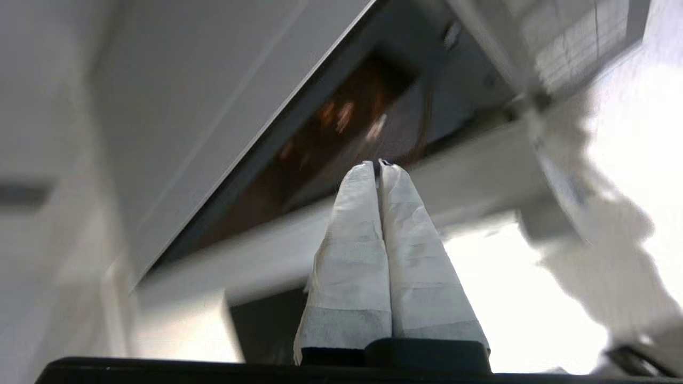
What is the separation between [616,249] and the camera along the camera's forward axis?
1.075 ft

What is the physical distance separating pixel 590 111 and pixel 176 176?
0.400 m

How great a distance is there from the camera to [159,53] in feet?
1.083

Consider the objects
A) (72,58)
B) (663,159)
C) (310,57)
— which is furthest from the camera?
(72,58)

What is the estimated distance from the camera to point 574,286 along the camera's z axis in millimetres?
345

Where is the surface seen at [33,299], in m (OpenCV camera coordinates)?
(-0.806, 0.278, 0.896)

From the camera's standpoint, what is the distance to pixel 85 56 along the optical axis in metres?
0.475

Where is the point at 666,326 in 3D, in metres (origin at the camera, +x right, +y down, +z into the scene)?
(0.296, 0.122, 0.312)

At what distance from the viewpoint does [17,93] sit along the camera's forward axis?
479 mm

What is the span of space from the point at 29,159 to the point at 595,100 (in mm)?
810

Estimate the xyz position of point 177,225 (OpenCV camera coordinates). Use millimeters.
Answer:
(-137, 27, 286)

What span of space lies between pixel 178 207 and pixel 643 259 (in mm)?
421

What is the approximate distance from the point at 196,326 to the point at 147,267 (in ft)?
1.762

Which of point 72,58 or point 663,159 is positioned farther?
point 72,58

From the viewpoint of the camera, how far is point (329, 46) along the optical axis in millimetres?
185

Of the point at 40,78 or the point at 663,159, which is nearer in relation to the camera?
the point at 663,159

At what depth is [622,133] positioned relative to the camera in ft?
1.077

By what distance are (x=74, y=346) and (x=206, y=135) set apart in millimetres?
966

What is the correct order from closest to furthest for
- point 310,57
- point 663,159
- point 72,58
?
point 310,57 → point 663,159 → point 72,58

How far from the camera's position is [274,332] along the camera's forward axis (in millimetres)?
621

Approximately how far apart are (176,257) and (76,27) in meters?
0.358

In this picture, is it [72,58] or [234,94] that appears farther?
[72,58]

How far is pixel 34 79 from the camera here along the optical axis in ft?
1.557
